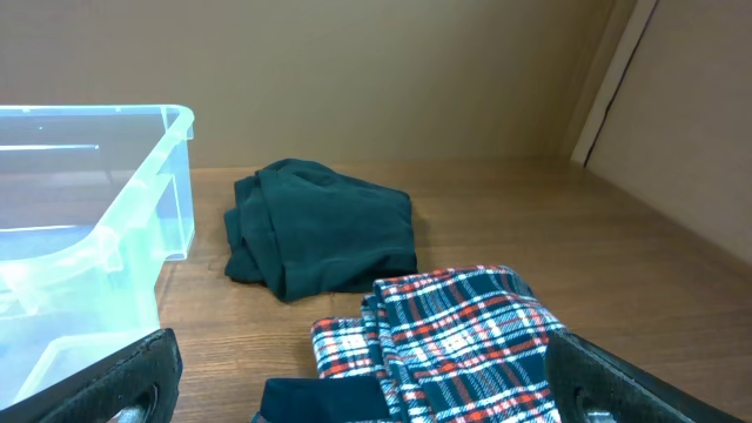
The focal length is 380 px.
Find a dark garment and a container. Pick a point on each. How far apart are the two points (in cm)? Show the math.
Dark garment: at (320, 225), depth ≈ 38.4 cm
Container: at (98, 203), depth ≈ 41.1 cm
Difference across the image ≈ 24.7 cm
Depth difference = 41.1 - 38.4 = 2.7 cm
Distance = sqrt(difference across the image^2 + depth difference^2) = sqrt(24.7^2 + 2.7^2) = 24.8 cm
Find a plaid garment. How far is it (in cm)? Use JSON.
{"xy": [455, 324], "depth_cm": 28.5}
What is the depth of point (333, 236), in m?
0.377
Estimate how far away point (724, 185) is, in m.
0.454
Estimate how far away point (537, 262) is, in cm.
42.1
